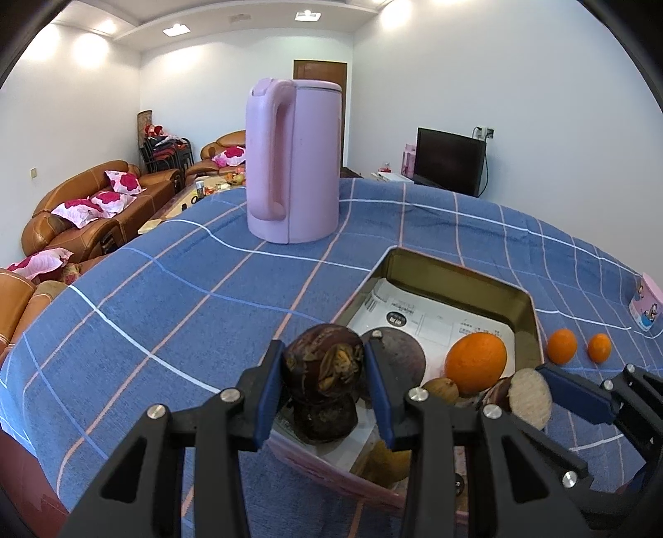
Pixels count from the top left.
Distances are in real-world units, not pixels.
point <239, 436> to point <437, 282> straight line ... 224mm.
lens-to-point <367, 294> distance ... 218mm.
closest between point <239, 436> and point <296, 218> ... Point <239, 436>.
